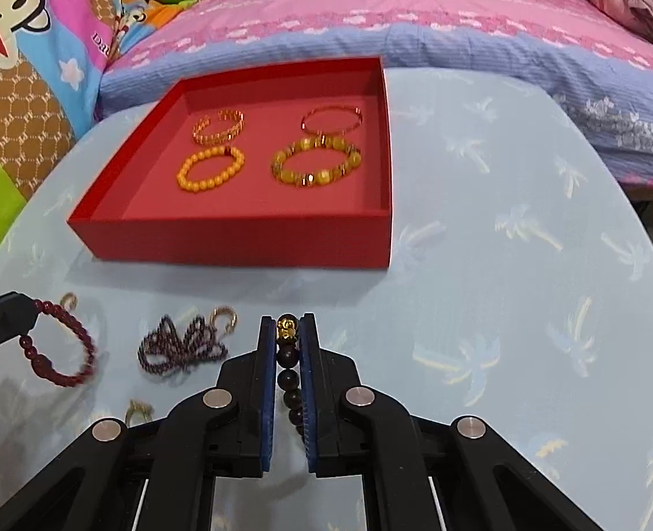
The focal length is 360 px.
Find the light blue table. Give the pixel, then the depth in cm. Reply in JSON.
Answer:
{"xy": [518, 285], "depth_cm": 20.7}

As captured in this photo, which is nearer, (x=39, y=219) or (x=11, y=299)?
(x=11, y=299)

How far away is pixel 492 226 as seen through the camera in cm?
23.7

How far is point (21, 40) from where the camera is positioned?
29.2 cm

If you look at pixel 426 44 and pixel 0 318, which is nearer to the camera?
pixel 0 318

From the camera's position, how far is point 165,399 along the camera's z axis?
0.619 feet

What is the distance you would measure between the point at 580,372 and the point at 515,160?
0.190 m

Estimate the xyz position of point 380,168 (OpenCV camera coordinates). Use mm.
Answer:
(45, -78, 285)

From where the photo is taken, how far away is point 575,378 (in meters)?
0.166

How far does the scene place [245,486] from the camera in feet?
0.516

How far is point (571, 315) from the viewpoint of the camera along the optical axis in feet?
0.620

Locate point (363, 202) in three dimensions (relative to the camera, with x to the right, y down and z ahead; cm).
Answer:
(2.8, -4.6, 26.3)

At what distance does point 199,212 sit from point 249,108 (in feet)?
0.552

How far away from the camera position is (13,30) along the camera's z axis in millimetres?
275

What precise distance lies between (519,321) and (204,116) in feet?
1.268

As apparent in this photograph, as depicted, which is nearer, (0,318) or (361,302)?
(0,318)

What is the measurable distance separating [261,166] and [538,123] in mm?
292

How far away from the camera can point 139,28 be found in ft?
1.914
